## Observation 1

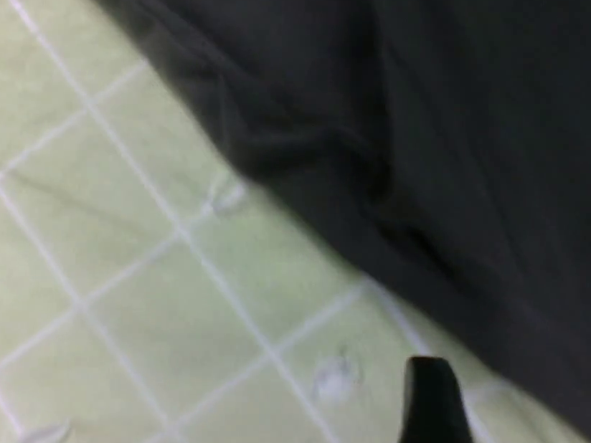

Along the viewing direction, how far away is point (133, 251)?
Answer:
21.1cm
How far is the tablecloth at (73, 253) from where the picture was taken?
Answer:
21.1cm
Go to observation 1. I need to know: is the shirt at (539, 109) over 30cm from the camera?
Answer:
no
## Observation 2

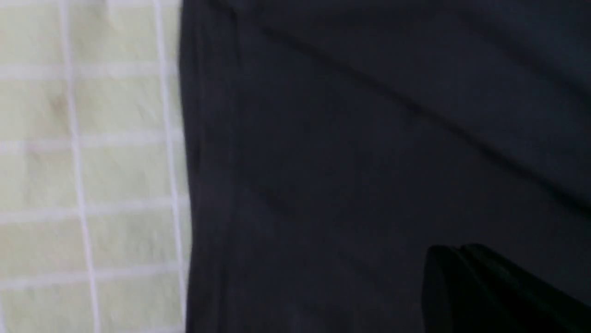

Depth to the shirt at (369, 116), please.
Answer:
24.0cm
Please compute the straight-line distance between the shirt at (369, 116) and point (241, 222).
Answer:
9.6cm
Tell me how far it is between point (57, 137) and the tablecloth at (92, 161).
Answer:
2.1cm
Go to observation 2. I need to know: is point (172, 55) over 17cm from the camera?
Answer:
yes
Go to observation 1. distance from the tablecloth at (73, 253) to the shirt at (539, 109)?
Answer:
15.6cm
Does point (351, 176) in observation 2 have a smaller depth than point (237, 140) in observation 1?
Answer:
no
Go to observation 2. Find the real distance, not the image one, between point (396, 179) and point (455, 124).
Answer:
4.8cm
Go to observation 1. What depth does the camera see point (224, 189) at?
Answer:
20.7cm
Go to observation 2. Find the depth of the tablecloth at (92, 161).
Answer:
22.6cm
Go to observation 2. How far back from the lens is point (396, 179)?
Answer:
24.9cm
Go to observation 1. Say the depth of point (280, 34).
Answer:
20.6cm
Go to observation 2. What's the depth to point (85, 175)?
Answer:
22.6cm
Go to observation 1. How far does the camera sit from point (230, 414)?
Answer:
20.9cm
